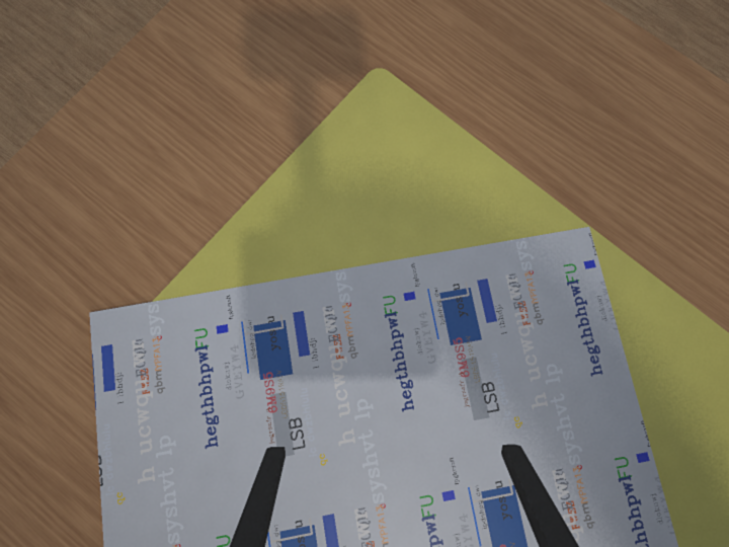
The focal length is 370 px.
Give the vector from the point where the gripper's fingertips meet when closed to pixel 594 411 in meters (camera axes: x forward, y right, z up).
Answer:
(0.071, 0.118, -0.013)

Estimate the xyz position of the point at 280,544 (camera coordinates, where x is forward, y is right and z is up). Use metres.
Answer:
(0.192, -0.044, -0.142)

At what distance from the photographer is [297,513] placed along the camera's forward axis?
19.4cm

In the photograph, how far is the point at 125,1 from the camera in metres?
1.104

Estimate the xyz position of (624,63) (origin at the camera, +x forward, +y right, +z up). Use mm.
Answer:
(239, 170, 138)

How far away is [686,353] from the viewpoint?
0.209 meters

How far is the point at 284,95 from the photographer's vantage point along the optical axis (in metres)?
0.233

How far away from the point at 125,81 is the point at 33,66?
1260mm

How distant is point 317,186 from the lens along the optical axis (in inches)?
8.76

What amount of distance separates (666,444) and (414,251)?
174 mm

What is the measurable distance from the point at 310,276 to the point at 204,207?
0.256ft

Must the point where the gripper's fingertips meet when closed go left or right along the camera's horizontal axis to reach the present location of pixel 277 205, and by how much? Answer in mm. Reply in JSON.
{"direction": "left", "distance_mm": 63}

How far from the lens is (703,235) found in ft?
0.728

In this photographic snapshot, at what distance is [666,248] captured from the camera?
0.723ft

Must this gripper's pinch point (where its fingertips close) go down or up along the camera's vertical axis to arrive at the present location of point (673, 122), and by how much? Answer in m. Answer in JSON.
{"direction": "up", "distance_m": 0.160}

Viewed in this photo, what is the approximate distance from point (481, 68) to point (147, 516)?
0.326m

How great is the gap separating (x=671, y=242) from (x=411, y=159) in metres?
0.165

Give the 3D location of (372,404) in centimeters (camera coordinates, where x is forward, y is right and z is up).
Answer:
(20.3, 0.4, -7.3)

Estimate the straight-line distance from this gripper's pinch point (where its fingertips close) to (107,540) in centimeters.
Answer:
17.3

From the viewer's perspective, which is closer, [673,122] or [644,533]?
[644,533]

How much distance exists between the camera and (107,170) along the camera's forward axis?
0.224 m

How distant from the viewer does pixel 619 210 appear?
0.734 ft

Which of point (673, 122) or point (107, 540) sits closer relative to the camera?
point (107, 540)

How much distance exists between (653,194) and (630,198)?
15 mm
